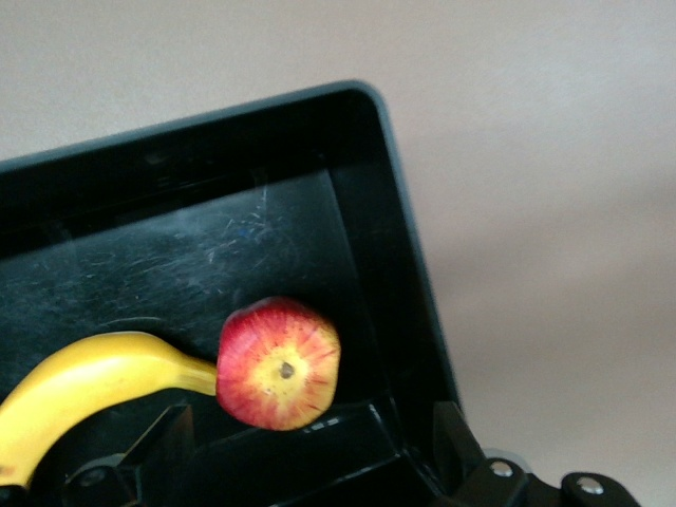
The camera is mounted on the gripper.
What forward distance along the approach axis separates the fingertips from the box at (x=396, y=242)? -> 31 millimetres
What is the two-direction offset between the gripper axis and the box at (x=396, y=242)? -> right by 36 millimetres, up by 67 millimetres
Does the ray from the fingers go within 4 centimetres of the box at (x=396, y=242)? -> no
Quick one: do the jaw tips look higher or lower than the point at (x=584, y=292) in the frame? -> lower
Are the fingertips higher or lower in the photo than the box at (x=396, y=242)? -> lower
